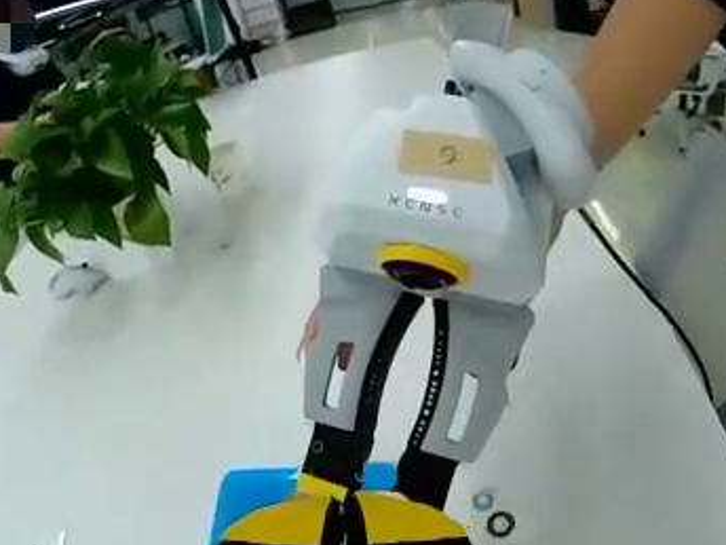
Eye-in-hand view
**How far off is the spot at column 30, row 269 from whoever took this picture? No need to be exact. Don't use digits.**
Seventy-seven centimetres

**How far off is the spot at column 539, row 15 from whoever took this picture? No need to be exact. Don't use digits.**
Four hundred sixteen centimetres

**How far off is the spot at column 431, row 136 from whoever took this picture? No need to be exact. Don't use digits.**
Twelve centimetres

**How far off is the spot at column 72, row 400 from whoever took this picture? No need to be exact. Don't use digits.**
Forty-three centimetres

**How far off is the spot at column 17, row 465 from whoever took this picture? No need to be exact. Don't use digits.**
Thirty-six centimetres

**How far off is the spot at column 659, row 189 from whoever took this picture? No need to be exact. Don't use digits.**
One hundred seventy-six centimetres

